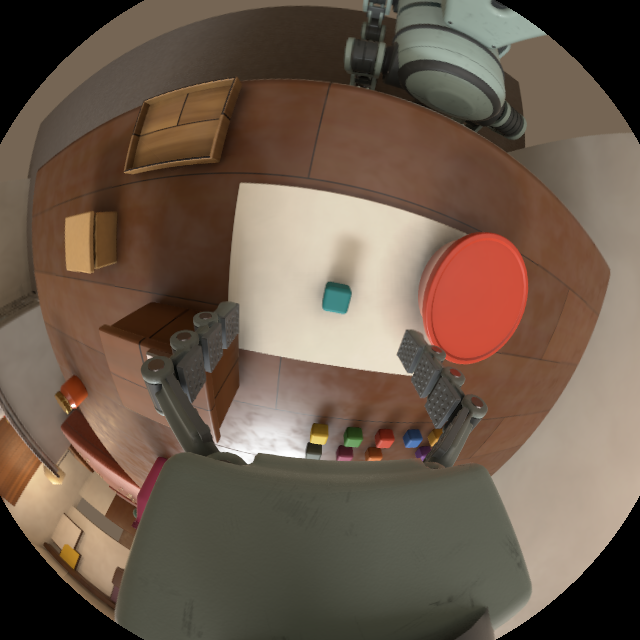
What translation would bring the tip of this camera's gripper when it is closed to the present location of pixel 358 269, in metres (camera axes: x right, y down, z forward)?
(0.035, -0.055, 0.055)

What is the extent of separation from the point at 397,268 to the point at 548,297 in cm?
27.8

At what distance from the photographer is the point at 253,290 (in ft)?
0.706

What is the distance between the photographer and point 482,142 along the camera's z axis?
140mm

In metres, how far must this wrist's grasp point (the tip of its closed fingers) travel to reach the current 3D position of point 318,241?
0.092

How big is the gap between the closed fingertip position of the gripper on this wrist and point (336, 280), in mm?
76

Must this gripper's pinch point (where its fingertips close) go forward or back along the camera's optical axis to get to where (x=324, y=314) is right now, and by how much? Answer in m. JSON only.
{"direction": "forward", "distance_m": 0.074}

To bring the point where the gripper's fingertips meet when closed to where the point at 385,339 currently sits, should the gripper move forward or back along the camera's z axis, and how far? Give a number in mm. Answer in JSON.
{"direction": "forward", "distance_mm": 84}

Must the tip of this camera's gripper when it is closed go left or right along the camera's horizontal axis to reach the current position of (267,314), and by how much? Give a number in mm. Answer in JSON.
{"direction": "left", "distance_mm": 57}

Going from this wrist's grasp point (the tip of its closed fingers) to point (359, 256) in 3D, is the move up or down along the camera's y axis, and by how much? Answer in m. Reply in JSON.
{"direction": "up", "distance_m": 0.067}

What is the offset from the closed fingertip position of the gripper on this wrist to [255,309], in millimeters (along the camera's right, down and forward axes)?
(-70, -18, 74)

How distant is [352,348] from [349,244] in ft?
0.364

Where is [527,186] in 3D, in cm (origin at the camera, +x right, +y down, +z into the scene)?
(26.3, -16.9, 15.1)

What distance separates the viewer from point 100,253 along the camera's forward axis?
0.540ft

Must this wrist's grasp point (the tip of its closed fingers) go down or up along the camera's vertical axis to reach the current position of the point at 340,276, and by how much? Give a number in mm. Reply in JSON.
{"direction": "up", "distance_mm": 49}

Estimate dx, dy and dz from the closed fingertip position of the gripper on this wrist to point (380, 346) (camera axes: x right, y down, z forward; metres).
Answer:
(0.065, 0.022, 0.088)

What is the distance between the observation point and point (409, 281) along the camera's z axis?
0.207 metres

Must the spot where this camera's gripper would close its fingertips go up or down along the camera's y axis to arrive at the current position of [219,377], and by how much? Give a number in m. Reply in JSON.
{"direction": "down", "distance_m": 0.046}

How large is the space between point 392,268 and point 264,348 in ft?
0.530

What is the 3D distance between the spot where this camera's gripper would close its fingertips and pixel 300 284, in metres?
0.078
